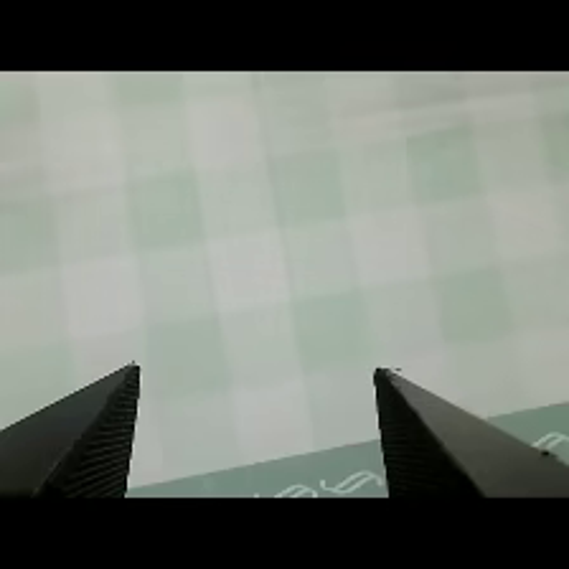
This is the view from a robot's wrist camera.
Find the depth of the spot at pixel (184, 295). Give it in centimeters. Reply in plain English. That's 32.4 centimetres.
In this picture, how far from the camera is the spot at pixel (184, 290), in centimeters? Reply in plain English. Somewhere near 32.5 centimetres.
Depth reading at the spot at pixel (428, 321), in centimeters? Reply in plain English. 32.9 centimetres.
